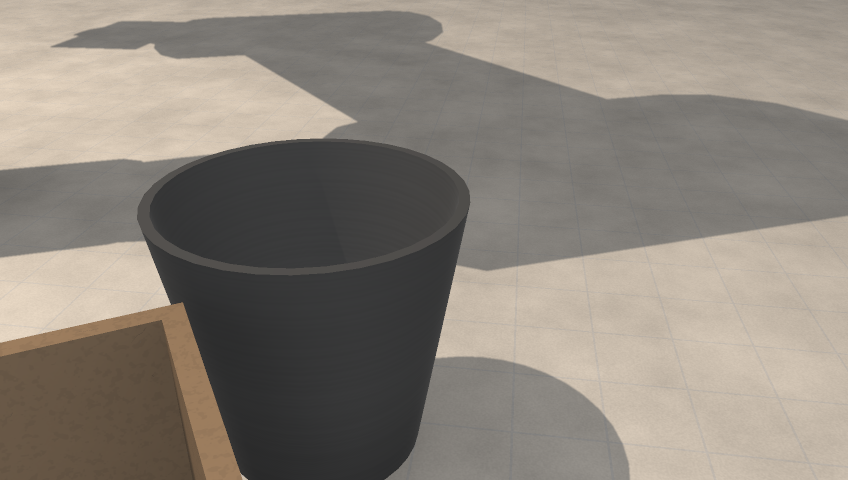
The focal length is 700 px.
Measured from the camera, is the cup at pixel (312, 331) farther than the surface at (719, 30)? Return a boolean. Answer: false
How far does the camera sit from the surface at (168, 122)? Answer: 50.3 centimeters
Guess how far the surface at (344, 221) is from the lens. Answer: 23.6 centimeters
